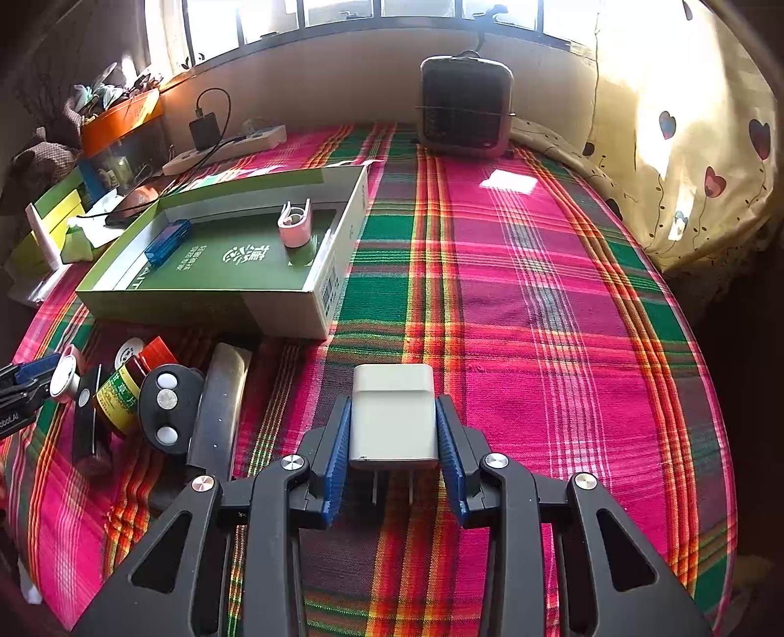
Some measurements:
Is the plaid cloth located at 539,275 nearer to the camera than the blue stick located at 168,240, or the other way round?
The closer one is the plaid cloth.
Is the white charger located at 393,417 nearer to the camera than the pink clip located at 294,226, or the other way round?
The closer one is the white charger.
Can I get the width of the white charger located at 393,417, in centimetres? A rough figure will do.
Maybe 3 centimetres.
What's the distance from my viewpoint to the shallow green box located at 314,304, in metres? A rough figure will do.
It's 0.13 metres away.
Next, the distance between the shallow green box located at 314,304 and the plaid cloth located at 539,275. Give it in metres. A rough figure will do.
Close to 0.14 metres.
